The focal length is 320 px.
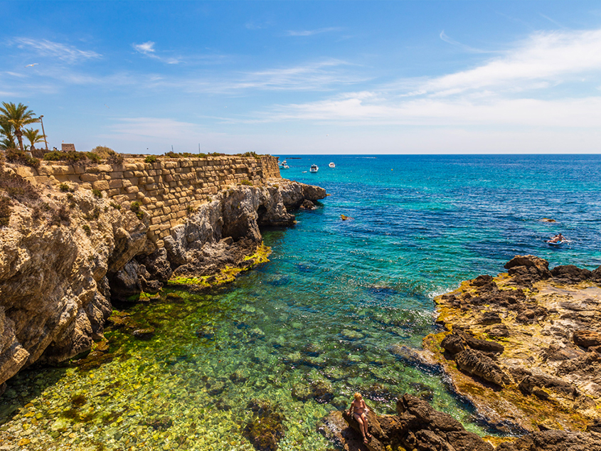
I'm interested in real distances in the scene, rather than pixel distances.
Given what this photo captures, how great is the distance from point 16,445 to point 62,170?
11590 mm

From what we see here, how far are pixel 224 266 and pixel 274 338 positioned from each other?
9519 mm

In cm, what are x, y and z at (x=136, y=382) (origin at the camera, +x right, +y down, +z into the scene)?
(-617, 587, 1174)

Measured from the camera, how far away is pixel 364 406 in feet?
33.9

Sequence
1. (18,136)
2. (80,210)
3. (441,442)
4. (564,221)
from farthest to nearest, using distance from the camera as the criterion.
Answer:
(564,221)
(18,136)
(80,210)
(441,442)

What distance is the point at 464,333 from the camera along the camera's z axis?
1596 centimetres

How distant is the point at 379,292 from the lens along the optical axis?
68.7ft

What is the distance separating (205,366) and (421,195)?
199 ft

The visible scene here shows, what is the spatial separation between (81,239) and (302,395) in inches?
454

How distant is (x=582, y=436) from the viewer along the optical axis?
993cm

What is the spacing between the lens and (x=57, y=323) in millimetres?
11865

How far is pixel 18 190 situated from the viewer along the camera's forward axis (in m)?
11.7

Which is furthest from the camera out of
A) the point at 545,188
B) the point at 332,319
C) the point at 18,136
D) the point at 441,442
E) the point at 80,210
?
the point at 545,188

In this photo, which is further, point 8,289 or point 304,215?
point 304,215

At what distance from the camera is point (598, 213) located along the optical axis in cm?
4623

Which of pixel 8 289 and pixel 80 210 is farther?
pixel 80 210

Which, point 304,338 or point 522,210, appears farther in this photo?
point 522,210

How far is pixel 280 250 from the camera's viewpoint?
29.2 m

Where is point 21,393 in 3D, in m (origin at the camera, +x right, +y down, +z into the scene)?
(-9.61, 5.77, 10.55)

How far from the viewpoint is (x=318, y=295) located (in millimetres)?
20403

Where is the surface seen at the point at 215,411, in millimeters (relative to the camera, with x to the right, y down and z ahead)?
(-2888, 6301, 10791)

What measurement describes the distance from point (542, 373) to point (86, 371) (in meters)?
17.7

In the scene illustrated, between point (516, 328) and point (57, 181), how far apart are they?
23279 mm
